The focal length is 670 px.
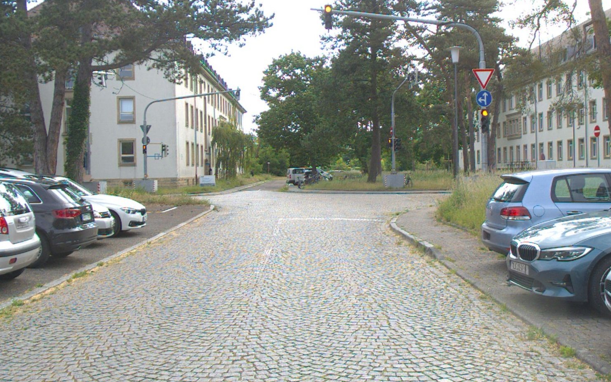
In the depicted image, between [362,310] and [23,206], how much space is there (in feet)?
18.2

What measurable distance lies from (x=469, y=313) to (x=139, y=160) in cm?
5283

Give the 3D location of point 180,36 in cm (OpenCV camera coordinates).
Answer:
(-516, -609, 2778)

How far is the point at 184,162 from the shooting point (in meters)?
60.9

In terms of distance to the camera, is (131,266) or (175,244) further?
(175,244)

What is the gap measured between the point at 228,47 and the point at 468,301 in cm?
2427

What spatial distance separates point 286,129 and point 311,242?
56000 millimetres

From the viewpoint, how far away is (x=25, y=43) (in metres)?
29.3

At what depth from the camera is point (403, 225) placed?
17.8m

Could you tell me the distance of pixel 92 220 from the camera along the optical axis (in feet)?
40.9

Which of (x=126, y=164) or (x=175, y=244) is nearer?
(x=175, y=244)

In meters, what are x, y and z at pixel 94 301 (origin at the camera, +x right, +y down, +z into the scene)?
(-2.66, 1.32, 8.60)

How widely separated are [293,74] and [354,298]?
5935cm

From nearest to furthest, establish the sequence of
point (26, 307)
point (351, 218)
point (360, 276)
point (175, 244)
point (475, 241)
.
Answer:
point (26, 307)
point (360, 276)
point (475, 241)
point (175, 244)
point (351, 218)

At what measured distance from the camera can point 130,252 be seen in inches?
571

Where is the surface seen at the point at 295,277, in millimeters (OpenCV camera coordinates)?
(-143, 1198, 9771)

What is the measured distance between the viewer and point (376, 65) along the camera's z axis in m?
50.6

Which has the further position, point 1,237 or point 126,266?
point 126,266

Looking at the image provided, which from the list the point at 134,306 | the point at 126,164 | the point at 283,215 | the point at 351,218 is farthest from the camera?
the point at 126,164

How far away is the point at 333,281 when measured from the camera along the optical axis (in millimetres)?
9414

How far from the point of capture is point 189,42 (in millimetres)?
28235

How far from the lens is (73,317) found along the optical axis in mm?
7693

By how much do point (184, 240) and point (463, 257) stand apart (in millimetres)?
7366
